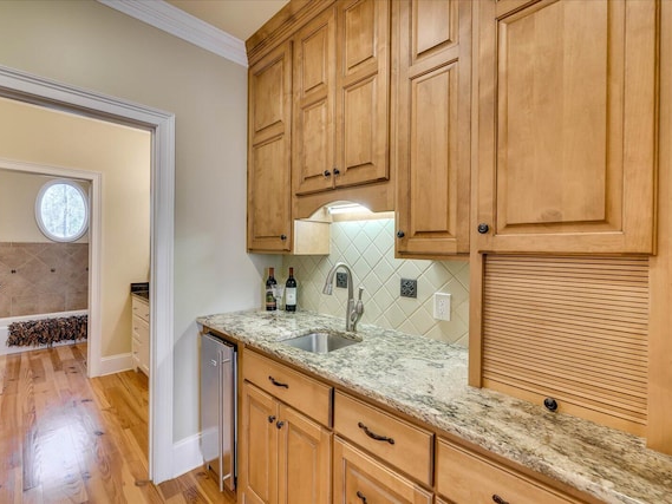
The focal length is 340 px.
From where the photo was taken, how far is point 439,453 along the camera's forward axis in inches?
37.0

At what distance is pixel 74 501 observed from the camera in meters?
1.76

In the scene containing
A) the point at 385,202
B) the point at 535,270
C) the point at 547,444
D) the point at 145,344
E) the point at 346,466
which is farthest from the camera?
the point at 145,344

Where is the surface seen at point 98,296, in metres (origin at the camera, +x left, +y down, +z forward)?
(2.48, 0.47, 3.47)

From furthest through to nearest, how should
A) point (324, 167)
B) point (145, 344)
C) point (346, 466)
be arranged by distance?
point (145, 344), point (324, 167), point (346, 466)

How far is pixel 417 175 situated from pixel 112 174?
3.57 metres

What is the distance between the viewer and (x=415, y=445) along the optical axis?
0.99 m

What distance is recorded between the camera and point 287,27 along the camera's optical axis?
6.36ft

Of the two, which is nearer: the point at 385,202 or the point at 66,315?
the point at 385,202

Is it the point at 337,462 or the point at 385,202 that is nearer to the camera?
the point at 337,462

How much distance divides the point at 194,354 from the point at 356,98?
175 centimetres

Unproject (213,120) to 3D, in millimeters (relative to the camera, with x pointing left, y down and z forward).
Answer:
(787, -837, 2142)

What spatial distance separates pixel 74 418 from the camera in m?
2.62

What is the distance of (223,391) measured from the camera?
1.80m

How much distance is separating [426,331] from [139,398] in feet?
8.95

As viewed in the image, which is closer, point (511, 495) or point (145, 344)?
point (511, 495)

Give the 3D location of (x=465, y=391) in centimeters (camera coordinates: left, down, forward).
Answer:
(-41, 44, 108)

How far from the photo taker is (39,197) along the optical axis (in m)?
4.80

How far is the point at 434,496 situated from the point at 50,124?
4246mm

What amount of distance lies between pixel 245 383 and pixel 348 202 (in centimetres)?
104

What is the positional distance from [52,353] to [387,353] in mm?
4836

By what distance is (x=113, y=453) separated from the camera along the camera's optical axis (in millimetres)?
2190

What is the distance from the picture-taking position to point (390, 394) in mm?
1037
